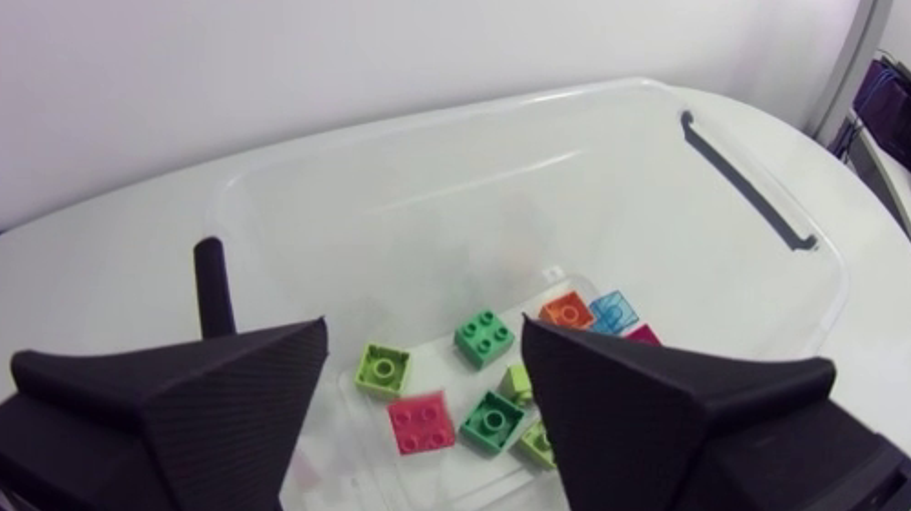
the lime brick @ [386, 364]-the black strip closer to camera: black strip
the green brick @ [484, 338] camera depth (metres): 0.281
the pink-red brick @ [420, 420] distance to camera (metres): 0.239
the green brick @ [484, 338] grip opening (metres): 0.036
